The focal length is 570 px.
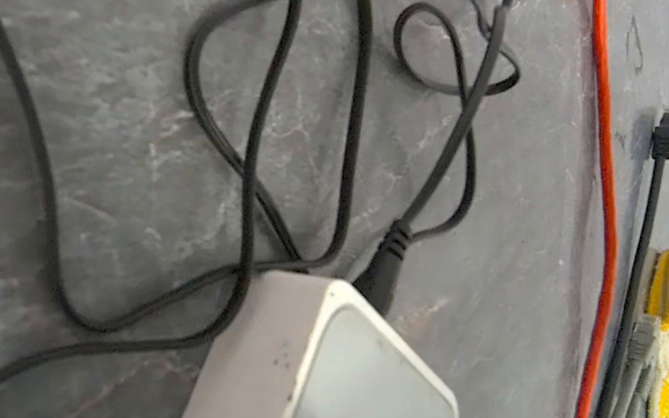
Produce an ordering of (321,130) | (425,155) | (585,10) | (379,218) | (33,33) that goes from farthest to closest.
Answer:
1. (585,10)
2. (425,155)
3. (379,218)
4. (321,130)
5. (33,33)

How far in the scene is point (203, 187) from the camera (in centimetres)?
10.7

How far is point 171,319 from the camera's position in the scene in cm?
10.2

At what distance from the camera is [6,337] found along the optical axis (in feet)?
0.25

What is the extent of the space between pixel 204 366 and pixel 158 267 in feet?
0.07

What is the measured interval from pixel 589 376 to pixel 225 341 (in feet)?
0.91

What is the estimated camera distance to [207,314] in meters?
0.11

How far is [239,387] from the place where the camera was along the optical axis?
10.2 cm

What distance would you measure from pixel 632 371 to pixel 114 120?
398 millimetres

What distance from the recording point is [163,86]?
99mm

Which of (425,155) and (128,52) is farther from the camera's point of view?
(425,155)

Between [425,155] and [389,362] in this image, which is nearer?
[389,362]

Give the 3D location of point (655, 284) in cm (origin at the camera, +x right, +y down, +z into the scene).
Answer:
(23.0, 5.2, 48.3)

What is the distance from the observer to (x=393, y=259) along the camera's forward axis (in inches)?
6.32

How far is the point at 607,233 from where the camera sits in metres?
0.36

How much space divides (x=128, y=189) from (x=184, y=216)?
0.01 metres

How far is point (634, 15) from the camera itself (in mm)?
409

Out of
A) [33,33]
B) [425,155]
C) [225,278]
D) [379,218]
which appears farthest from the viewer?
[425,155]

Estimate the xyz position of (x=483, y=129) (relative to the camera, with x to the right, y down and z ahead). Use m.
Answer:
(0.050, -0.026, 0.217)

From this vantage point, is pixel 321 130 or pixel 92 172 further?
pixel 321 130

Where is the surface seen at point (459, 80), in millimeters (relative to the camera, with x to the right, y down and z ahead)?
(38, -39, 198)

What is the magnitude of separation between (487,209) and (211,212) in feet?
0.44
